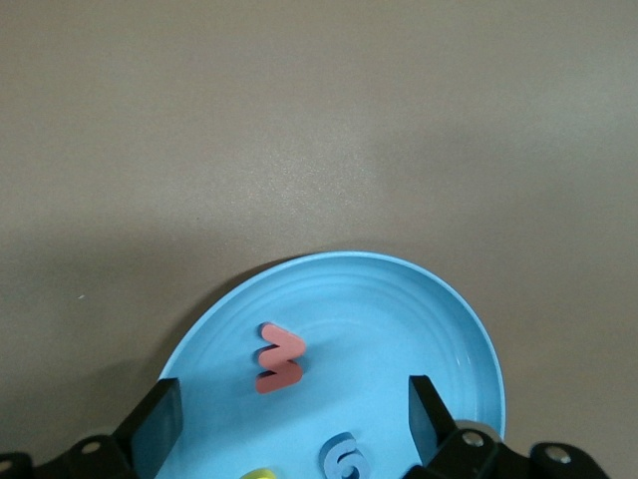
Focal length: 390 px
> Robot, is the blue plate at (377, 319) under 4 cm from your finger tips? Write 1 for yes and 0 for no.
0
